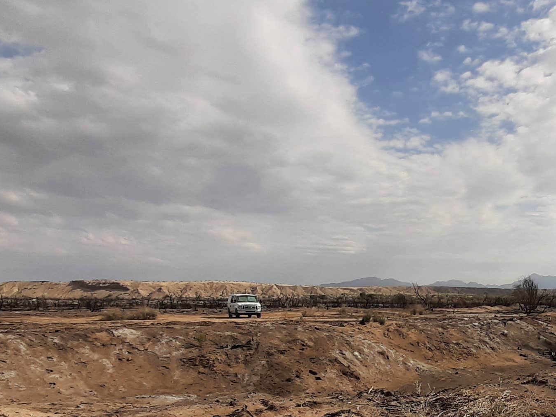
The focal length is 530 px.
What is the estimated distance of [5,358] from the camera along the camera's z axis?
1901 cm

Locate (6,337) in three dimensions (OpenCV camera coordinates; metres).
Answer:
(-9.01, 4.80, 20.22)

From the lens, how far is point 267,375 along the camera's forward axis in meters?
19.5

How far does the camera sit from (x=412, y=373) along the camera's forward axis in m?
21.9

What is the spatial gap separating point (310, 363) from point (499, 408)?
14.5 m

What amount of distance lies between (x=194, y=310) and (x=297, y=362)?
2782cm

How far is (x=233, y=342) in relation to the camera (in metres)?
21.8

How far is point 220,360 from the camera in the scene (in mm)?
20360

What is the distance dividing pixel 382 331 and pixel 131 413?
14078 mm

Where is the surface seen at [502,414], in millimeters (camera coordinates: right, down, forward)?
(2904, 2674, 6059)

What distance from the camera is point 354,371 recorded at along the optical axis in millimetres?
20531

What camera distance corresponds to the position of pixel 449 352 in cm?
2433

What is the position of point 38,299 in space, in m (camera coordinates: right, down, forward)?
(-21.02, 9.29, 53.83)

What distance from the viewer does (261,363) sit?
20162 mm

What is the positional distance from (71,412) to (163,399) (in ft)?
10.1

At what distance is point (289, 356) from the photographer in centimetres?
2068
